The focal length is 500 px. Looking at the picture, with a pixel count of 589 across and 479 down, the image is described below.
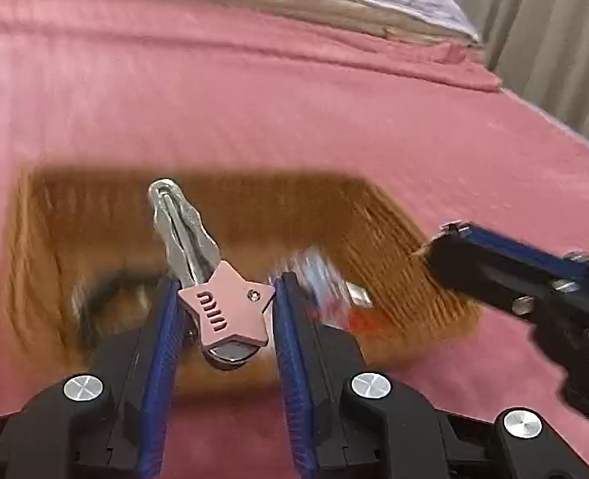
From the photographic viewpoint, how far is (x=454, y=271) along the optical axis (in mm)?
161

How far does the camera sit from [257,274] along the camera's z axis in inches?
14.56

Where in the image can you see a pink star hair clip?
(227, 311)

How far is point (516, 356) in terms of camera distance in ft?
1.251

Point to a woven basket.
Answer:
(427,283)

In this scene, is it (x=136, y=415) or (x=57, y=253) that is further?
(x=57, y=253)

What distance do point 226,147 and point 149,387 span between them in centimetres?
48.6

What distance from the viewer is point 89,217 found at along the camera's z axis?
335mm

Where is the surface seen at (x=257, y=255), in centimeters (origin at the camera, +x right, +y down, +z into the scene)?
(-2.8, 1.2, 39.0)

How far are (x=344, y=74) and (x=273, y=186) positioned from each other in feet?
2.189

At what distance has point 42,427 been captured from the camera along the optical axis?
6.9 cm

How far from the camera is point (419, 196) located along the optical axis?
584 millimetres

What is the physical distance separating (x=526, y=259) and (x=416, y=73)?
114.0 centimetres

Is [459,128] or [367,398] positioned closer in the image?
[367,398]

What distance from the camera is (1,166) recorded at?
0.395 metres

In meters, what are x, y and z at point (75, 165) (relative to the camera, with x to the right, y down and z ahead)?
(-0.151, -0.049, 0.322)

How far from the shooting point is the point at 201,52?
84.9 centimetres

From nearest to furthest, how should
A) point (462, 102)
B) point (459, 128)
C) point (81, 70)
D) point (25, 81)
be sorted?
point (25, 81)
point (81, 70)
point (459, 128)
point (462, 102)

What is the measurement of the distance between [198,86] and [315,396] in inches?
26.71
